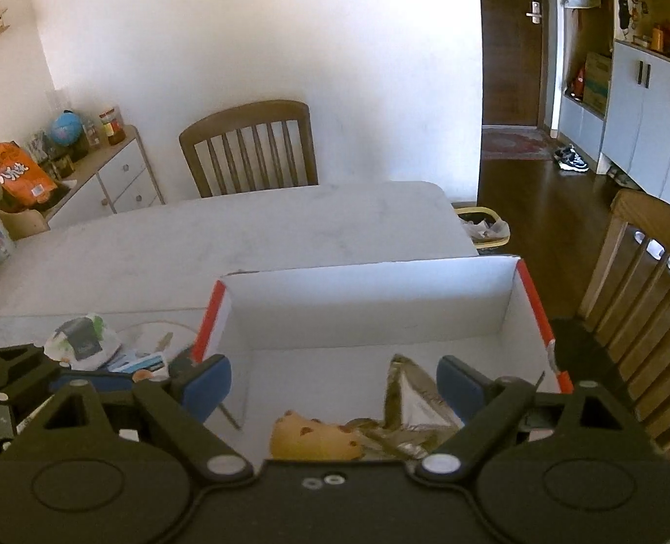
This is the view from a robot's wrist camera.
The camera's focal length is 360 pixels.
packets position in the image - (83, 339)
